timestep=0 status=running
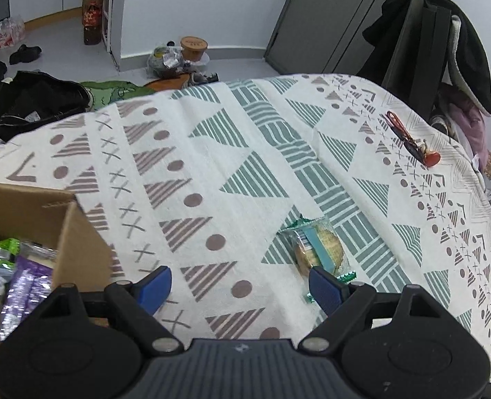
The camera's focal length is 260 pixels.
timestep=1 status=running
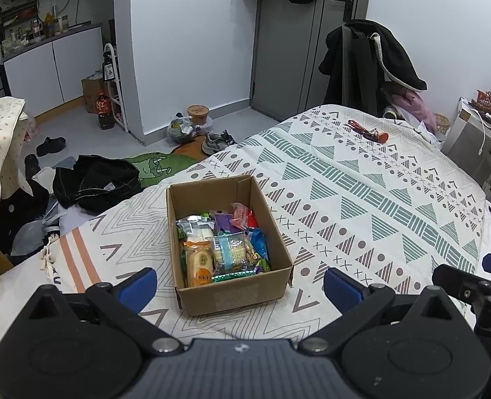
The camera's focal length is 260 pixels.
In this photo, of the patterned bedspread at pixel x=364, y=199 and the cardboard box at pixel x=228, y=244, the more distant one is the patterned bedspread.
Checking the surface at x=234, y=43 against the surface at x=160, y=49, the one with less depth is the surface at x=160, y=49.
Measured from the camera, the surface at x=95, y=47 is 178.5 cm away.
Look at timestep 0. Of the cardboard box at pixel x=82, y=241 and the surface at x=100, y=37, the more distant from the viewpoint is the surface at x=100, y=37.
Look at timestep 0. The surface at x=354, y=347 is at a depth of 5.4 cm.
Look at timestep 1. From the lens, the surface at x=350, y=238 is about 47.0 cm away.
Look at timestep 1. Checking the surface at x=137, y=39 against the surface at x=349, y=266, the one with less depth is the surface at x=349, y=266.
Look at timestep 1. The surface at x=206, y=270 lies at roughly 36.3 cm from the camera.
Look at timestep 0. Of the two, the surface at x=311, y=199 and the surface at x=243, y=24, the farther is the surface at x=243, y=24.
